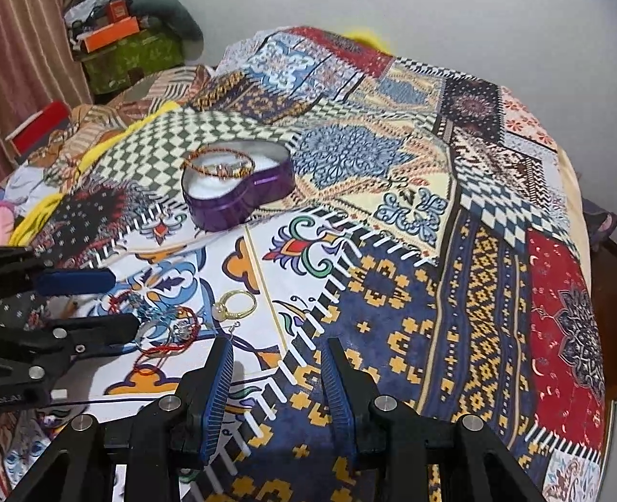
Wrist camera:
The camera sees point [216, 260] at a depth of 177 mm.
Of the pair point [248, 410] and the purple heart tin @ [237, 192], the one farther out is the purple heart tin @ [237, 192].
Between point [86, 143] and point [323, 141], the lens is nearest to point [323, 141].
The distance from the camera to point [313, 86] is 482 mm.
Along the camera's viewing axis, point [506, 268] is 207 mm out.
